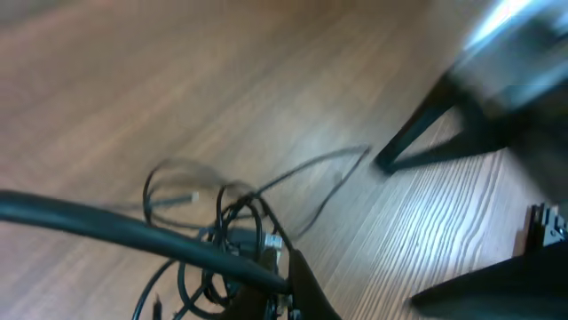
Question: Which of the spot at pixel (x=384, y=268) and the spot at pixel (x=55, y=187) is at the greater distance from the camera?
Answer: The spot at pixel (x=384, y=268)

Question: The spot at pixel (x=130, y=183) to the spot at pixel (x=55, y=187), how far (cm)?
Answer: 6.7 centimeters

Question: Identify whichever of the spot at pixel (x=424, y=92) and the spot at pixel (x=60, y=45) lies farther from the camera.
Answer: The spot at pixel (x=424, y=92)

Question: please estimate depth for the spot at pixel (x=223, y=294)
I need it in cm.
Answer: 29.5 centimeters

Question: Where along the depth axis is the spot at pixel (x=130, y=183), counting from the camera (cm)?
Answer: 30.7 centimeters

